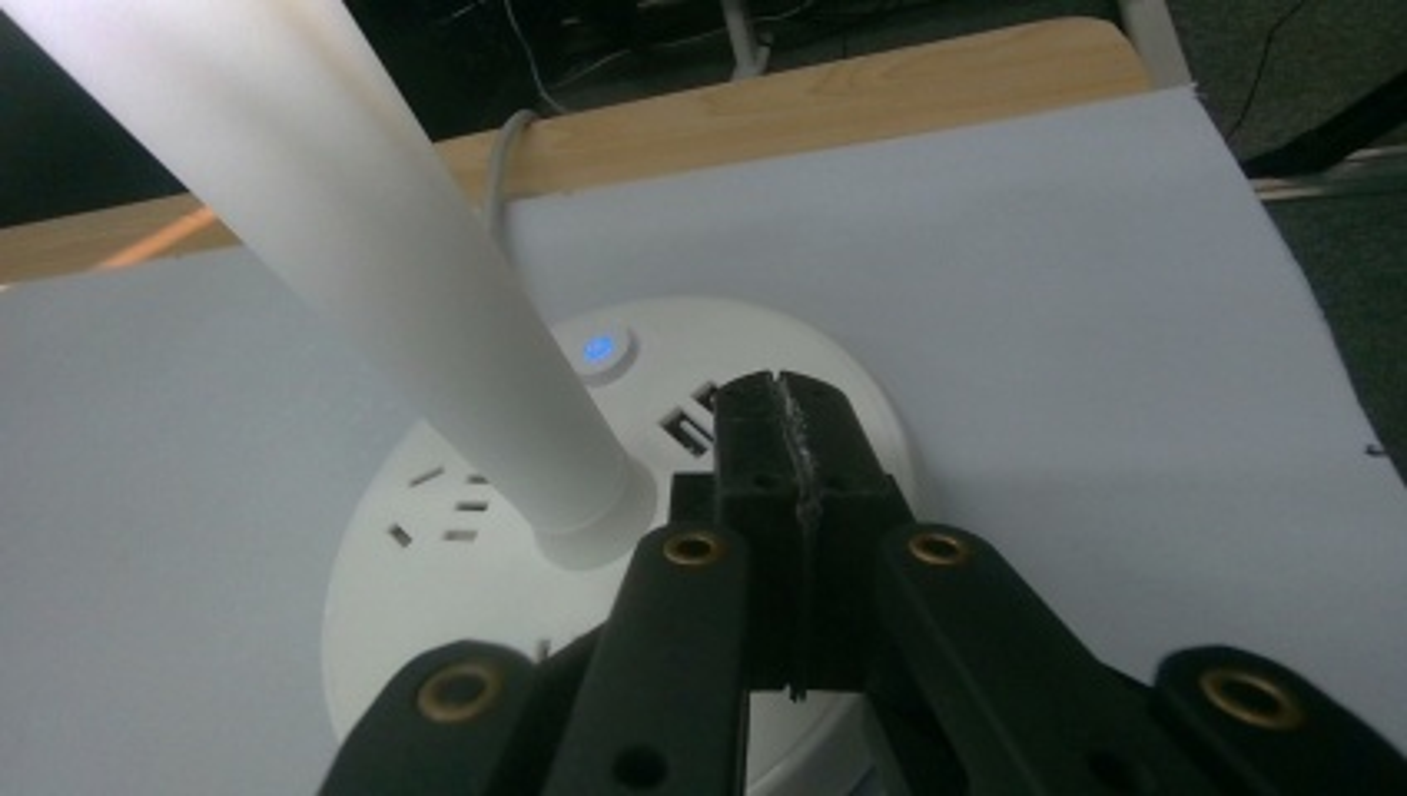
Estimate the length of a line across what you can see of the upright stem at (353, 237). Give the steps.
Physical span ≈ 2.2 cm
Edges: (297, 294), (435, 156)
Span in pixels = √((435 − 297)² + (294 − 156)²) = 195 px
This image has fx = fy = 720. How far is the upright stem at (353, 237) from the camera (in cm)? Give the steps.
Depth = focal length × physical span / span in pixels = 720 × 2.2 / 195 = 8.1 cm
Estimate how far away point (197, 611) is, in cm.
18.8
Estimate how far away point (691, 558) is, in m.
0.069
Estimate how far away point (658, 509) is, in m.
0.131
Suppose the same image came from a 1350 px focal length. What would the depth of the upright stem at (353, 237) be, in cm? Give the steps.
Depth = focal length × physical span / span in pixels = 1350 × 2.2 / 195 = 15.2 cm
